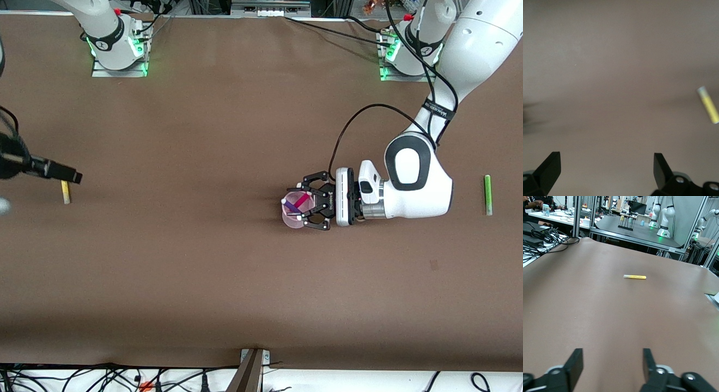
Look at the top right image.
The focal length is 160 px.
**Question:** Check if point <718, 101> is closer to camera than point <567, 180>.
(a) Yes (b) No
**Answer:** (a) Yes

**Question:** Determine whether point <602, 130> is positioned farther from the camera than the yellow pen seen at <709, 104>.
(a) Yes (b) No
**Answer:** (a) Yes

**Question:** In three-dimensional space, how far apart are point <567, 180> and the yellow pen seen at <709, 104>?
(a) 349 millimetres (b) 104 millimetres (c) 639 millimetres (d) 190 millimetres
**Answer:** (c) 639 millimetres

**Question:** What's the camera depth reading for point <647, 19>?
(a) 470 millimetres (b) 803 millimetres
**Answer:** (a) 470 millimetres

